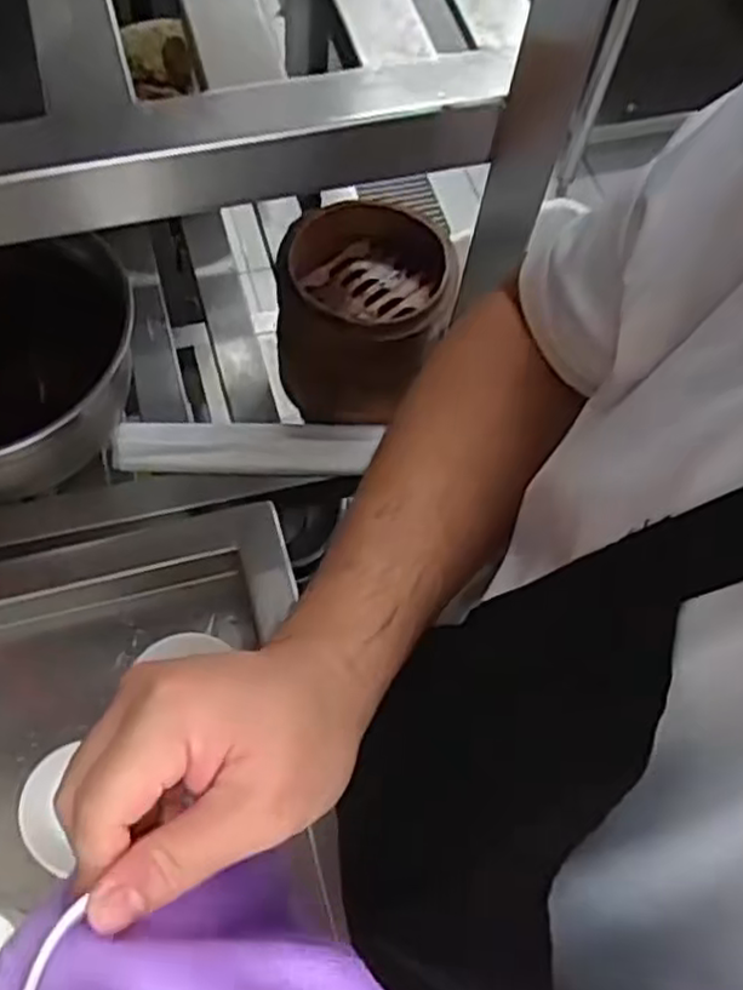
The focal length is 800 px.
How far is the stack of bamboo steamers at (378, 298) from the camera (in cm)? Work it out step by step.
Edges: (363, 198), (363, 425)
Actual span ~ 18.8 cm
Apparent span = 425 - 198 = 227 px
Depth = focal length * actual span / apparent span = 800 * 18.8 / 227 = 66.3 cm
